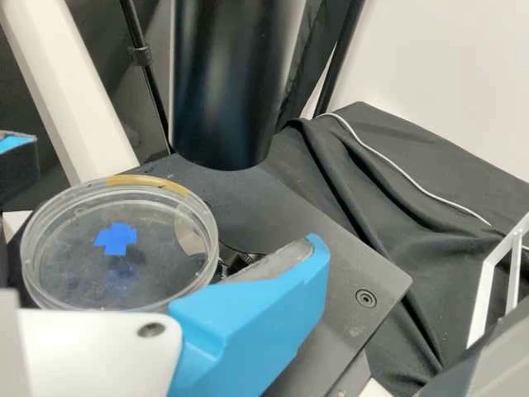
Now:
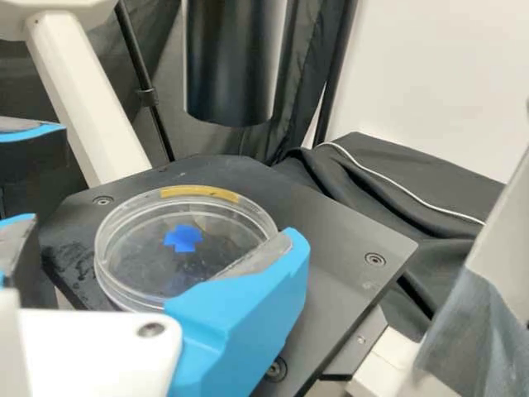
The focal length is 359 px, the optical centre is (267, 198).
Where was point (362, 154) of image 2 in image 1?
[364, 128]
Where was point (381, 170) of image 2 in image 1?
[382, 149]
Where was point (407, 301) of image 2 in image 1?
hidden
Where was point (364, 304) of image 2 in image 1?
[349, 357]
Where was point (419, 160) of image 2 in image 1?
[423, 140]
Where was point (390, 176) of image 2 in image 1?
[391, 156]
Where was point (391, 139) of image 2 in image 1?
[397, 113]
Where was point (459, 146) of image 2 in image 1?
[466, 128]
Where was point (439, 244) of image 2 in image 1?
[433, 238]
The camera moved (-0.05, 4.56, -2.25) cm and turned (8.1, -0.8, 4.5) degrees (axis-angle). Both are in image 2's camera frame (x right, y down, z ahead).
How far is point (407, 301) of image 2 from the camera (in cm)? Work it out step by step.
In image 1: hidden, so can't triangulate
Depth by eye ≈ 45.8 cm
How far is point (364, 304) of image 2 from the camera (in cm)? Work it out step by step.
In image 1: (349, 357)
Lens distortion: small
Corrected for the turn = (349, 357) rotated by (-8.1, 0.8, -4.5) degrees = (376, 415)
Shift in y = 415 - 304 = 111 px
Pixels from centre = 415 - 198 = 217 px
Depth = (focal length * move down - pixels from centre * move ahead) / shift = (359 * 4.56 - 217 * (-2.25)) / 111 = (1637.04 - (-488.25)) / 111 = 2125.29 / 111 = 19.1 cm
